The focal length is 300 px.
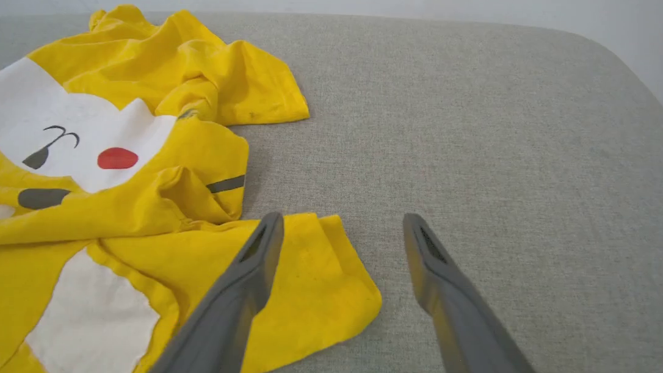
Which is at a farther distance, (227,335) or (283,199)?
(283,199)

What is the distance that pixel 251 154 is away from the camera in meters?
0.215

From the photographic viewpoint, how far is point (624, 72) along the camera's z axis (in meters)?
0.311

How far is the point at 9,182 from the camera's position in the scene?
19.2 cm

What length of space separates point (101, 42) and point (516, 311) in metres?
0.373

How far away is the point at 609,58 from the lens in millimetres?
328

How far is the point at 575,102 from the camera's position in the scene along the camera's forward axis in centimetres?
26.2

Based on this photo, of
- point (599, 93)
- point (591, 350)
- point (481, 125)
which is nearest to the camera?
point (591, 350)

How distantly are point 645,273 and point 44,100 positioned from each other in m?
0.455

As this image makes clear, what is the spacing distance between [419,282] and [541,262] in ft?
0.439

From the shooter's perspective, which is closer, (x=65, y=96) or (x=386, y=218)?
(x=386, y=218)

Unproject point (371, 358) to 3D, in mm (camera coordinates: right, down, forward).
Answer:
(20, 87, 153)

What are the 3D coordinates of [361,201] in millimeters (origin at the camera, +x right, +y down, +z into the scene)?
(19, 10, 195)

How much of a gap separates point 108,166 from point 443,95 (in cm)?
25.4

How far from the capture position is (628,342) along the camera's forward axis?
0.152 m

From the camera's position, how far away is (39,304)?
0.519 ft

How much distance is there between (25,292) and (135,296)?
62mm

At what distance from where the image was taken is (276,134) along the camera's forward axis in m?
0.226

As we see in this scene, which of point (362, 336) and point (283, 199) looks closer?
point (362, 336)

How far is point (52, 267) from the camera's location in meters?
0.160

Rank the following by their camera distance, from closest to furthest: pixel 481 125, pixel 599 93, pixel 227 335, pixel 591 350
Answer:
pixel 227 335 < pixel 591 350 < pixel 481 125 < pixel 599 93

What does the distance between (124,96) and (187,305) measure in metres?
0.175

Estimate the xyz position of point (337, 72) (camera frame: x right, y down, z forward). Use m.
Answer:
(0.005, -0.104, 0.273)
